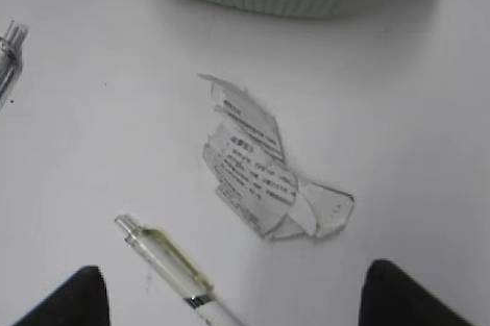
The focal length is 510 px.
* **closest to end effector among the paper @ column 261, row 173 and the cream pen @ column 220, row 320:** the paper
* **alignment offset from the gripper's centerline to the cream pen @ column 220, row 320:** 0.6 cm to the left / 8.7 cm down
